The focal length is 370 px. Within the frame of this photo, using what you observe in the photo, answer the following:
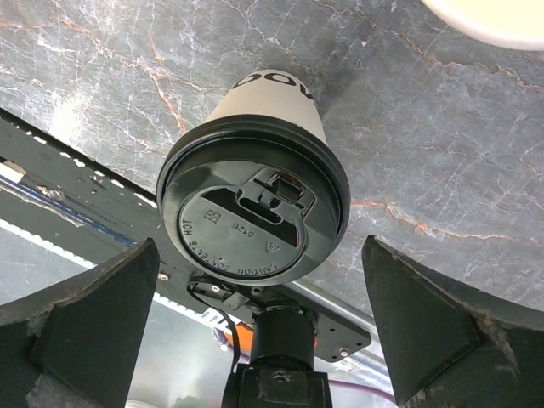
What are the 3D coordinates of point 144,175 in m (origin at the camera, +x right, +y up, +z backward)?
(-0.105, 0.023, -0.300)

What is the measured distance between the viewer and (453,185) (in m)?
0.282

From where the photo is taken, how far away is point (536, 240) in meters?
0.309

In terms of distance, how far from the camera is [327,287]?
1.209ft

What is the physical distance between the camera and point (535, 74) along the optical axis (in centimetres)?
22.7

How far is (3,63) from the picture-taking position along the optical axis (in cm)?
24.9

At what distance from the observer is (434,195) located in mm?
289

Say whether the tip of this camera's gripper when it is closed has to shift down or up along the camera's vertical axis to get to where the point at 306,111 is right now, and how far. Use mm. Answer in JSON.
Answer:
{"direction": "up", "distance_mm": 64}

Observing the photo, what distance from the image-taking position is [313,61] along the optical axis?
233 mm

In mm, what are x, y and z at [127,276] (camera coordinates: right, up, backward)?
(-45, -23, -113)

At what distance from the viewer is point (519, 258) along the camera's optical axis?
0.324 m

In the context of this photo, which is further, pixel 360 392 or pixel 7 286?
pixel 360 392

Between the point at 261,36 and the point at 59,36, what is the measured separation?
0.433 ft

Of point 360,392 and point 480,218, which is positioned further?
point 360,392

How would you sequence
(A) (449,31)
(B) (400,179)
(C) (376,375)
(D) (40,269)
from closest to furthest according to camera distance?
(A) (449,31), (B) (400,179), (D) (40,269), (C) (376,375)

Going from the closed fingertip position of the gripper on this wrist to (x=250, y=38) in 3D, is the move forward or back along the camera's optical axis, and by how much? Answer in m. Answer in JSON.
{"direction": "forward", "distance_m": 0.077}

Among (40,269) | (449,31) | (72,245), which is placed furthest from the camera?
(40,269)

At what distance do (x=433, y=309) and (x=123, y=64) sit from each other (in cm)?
23.8

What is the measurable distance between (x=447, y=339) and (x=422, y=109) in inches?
7.81

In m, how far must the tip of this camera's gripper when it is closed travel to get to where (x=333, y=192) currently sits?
0.038

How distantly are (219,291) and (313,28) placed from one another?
0.263 m

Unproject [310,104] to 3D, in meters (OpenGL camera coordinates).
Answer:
(0.022, 0.056, -0.207)

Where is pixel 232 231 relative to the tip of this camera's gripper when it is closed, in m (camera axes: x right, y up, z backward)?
(-0.013, 0.005, -0.018)

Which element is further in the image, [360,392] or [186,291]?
[360,392]

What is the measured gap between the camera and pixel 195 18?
22.2 centimetres

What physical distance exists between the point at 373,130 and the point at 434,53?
2.34 inches
